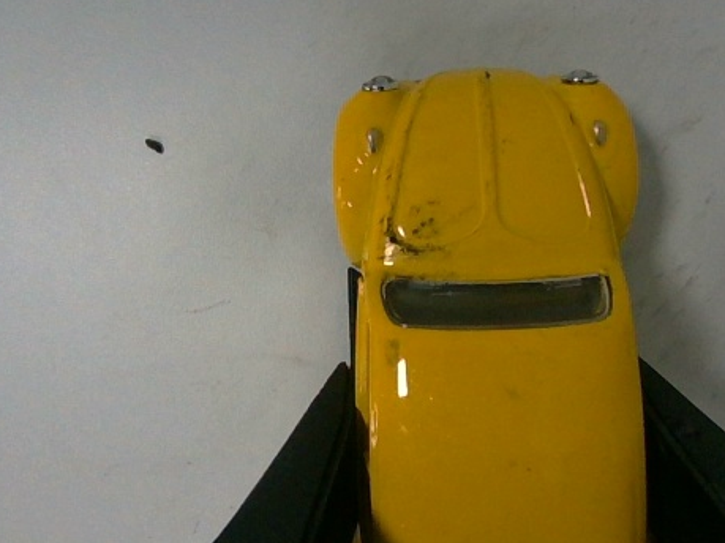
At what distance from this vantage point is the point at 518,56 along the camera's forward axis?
0.11 m

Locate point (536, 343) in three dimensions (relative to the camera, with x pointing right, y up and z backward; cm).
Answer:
(2.2, -0.9, -8.0)

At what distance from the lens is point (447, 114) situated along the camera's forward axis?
0.298 ft

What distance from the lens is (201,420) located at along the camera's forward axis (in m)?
0.12

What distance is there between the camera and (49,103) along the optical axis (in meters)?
0.12

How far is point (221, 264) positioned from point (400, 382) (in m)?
0.05

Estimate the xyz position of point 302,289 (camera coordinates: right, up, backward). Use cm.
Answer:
(-1.1, -0.3, -11.6)

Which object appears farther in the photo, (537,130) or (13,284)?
(13,284)

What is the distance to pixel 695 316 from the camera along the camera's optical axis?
109mm

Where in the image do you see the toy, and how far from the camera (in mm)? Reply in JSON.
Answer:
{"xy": [498, 373], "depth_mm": 79}

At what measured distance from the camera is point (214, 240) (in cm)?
11.8

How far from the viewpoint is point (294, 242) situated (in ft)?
0.38

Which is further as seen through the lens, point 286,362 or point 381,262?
point 286,362

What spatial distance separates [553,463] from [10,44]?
12.2cm

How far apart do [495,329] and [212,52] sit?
0.07 m

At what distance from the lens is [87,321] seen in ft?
0.40

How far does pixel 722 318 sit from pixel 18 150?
0.13 meters
